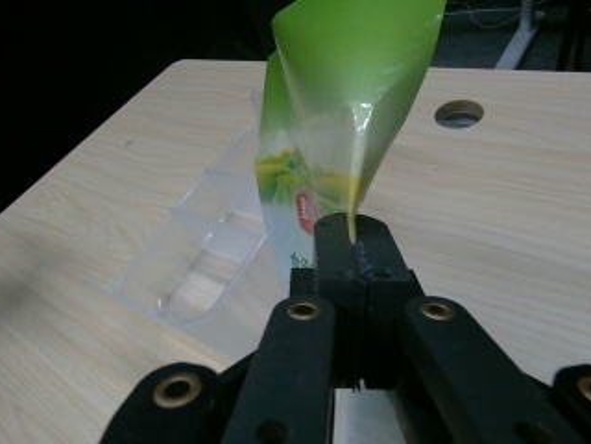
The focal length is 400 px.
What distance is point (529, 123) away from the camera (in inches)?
14.93

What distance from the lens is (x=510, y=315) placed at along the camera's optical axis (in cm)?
27.2

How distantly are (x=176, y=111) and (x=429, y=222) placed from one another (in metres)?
0.440

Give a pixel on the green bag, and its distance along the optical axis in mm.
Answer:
(340, 119), 109 mm

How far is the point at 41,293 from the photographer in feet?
1.474

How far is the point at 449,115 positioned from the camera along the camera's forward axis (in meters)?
0.441

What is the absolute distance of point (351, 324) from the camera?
0.268 feet

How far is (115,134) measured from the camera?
0.636 meters

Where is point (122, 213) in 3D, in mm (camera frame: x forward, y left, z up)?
(494, 209, 10)

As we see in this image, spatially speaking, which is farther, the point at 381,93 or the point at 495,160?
the point at 495,160

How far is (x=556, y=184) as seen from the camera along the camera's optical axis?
32.6cm

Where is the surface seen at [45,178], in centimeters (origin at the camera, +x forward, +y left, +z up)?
(61.5, 37.5, 6.5)

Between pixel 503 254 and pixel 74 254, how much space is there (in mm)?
450

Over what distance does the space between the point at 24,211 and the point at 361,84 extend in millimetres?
612

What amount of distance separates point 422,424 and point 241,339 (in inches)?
9.05

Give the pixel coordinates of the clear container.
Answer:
[192,265]

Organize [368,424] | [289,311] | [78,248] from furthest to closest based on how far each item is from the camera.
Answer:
1. [78,248]
2. [368,424]
3. [289,311]

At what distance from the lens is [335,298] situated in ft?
0.264

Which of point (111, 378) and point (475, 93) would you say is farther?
point (475, 93)
